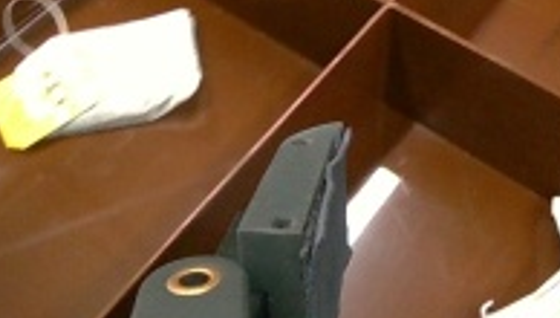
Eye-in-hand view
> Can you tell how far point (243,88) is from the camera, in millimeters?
220 mm
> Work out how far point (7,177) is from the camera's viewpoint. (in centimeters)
21.3 cm
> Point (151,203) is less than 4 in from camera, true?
No
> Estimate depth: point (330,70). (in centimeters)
16.3 cm
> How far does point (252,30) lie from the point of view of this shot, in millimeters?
232 mm
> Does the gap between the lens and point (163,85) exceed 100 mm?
Yes
